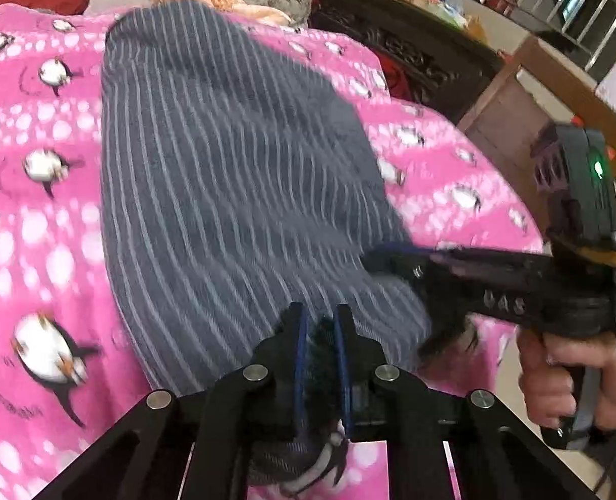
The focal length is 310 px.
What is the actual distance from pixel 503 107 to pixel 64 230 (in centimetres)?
83.8

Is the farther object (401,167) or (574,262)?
(401,167)

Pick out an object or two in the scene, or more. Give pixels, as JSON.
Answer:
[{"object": "grey striped garment", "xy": [219, 173]}]

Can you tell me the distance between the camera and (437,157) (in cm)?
43.9

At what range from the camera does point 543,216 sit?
0.59 meters

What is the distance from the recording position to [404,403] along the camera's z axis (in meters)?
0.07

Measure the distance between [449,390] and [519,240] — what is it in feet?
0.98

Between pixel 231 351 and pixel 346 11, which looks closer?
pixel 231 351

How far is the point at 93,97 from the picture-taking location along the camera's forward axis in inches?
8.67

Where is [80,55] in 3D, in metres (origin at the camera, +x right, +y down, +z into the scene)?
(-0.244, -0.203, 0.214)

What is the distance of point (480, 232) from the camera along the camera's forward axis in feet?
1.21

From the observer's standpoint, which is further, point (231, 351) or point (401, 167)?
point (401, 167)

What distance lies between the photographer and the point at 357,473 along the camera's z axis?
12.9 centimetres

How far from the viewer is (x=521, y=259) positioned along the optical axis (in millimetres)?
175

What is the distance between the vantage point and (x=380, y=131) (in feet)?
1.44

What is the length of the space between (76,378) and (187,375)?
0.235 feet

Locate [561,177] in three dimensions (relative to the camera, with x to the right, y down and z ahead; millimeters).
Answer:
(122, -34, 110)

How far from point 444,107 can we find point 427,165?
0.53 metres
